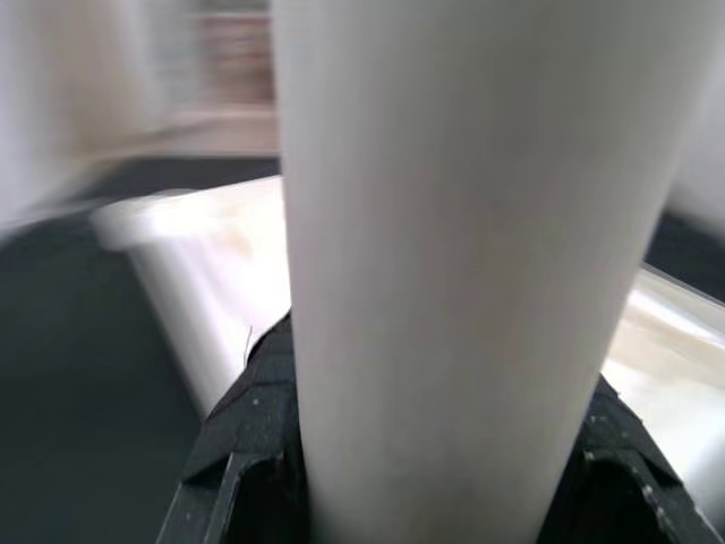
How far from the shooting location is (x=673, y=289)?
0.38 metres

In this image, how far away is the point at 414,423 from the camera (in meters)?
0.05

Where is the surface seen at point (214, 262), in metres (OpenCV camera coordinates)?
(-0.128, -0.005, 0.398)

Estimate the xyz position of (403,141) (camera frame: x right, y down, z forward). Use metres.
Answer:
(0.004, -0.013, 0.045)

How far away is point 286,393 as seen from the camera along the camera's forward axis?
0.215ft

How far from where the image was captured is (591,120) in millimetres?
43

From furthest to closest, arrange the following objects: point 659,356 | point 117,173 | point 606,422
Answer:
point 117,173, point 659,356, point 606,422

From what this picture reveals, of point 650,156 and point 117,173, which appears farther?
point 117,173

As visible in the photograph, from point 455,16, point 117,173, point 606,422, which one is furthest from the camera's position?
point 117,173

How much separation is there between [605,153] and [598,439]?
0.128 ft

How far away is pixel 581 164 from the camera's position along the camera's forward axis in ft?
0.15

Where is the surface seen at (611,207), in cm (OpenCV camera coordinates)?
(2.6, -0.6, 4.7)

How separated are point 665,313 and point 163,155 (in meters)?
0.71

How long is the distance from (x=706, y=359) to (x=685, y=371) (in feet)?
0.08

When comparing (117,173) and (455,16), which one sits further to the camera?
(117,173)

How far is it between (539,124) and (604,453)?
4.4 centimetres

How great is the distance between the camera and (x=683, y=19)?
0.04m

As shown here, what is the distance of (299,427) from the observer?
6.1 cm

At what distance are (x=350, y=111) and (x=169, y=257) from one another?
0.40 m

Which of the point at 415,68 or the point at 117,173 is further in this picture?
the point at 117,173

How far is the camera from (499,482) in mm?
55

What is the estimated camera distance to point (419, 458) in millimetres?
53
